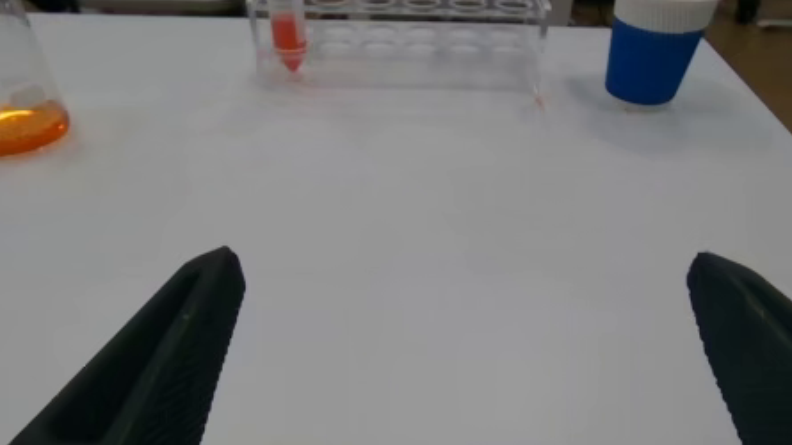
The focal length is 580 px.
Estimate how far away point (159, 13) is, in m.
1.99
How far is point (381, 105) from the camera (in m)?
0.48
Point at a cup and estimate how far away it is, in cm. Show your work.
Location: (666, 0)
Endpoints: (613, 32), (697, 43)
Apparent size = √((697 - 613)² + (43 - 32)²) = 85 px
Real size ≈ 6.4 cm
Distance = focal length × real size / apparent size = 580 × 6.4 / 85 = 43.7 cm
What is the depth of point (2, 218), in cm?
36.3
